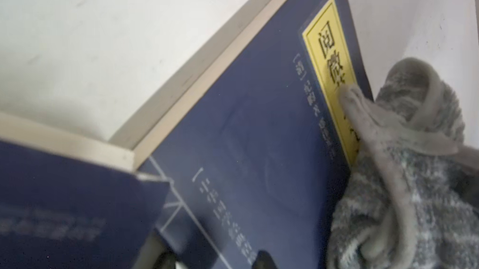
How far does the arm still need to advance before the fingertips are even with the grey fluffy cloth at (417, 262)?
Roughly 0.031 metres.
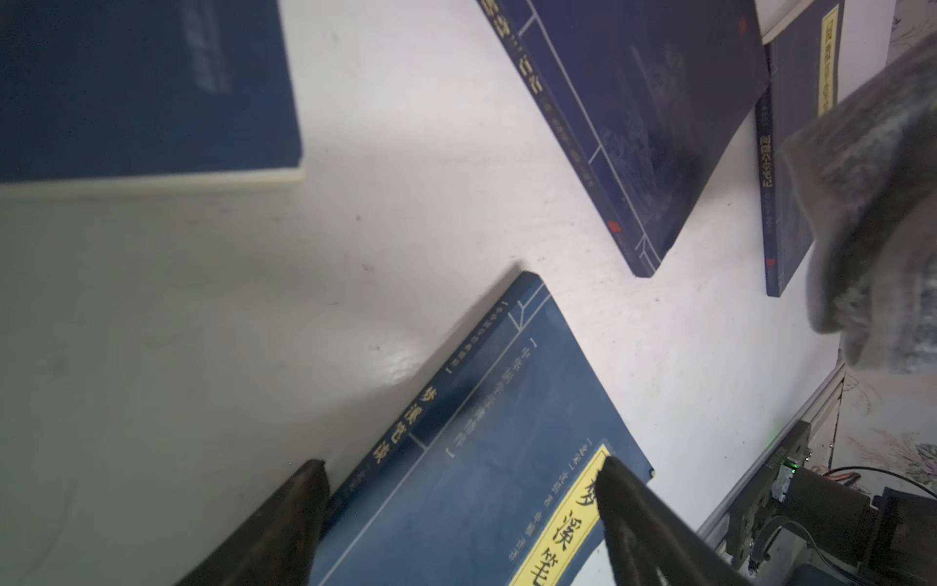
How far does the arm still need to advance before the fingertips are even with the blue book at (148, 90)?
Roughly 0.007 metres.
